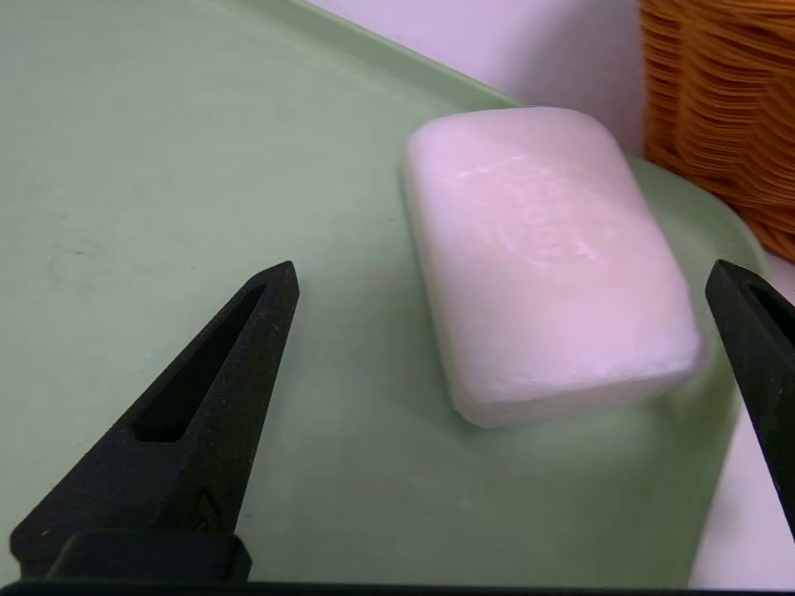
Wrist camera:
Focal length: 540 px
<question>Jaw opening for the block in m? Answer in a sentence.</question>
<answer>The span of the block from edge to edge is 0.060 m.</answer>
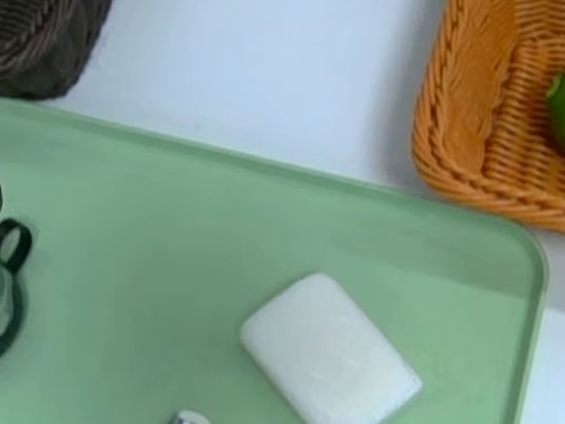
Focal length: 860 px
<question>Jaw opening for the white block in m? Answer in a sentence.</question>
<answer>The span of the white block from edge to edge is 0.060 m.</answer>
